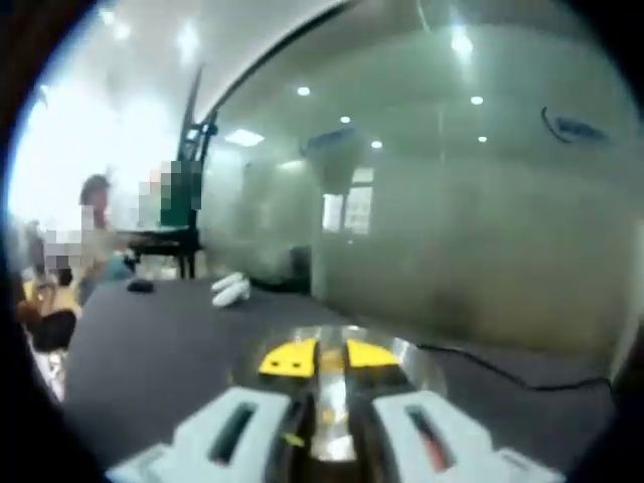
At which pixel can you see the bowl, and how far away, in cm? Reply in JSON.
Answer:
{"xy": [408, 355], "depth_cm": 20.6}

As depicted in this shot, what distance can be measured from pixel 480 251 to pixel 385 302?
0.945ft

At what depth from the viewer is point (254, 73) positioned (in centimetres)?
120.8

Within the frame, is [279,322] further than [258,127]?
No

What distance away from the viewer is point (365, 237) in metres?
0.594

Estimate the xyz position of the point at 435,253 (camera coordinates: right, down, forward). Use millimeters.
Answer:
(250, 23, 467)

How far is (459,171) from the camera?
0.419 meters

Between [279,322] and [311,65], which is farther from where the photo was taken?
[311,65]

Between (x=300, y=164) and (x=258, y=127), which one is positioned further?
(x=258, y=127)

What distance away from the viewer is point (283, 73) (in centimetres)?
91.3

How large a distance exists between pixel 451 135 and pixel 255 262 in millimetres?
970

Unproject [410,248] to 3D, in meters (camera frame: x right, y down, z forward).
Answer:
(0.199, 0.011, 0.510)

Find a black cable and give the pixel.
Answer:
(504, 373)

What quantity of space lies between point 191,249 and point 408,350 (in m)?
0.941

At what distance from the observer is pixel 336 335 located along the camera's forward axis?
0.813 ft

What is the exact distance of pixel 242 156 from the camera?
1152 millimetres

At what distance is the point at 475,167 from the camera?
390 mm

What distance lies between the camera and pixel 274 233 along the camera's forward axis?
2.915ft

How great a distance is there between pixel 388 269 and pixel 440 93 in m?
0.532
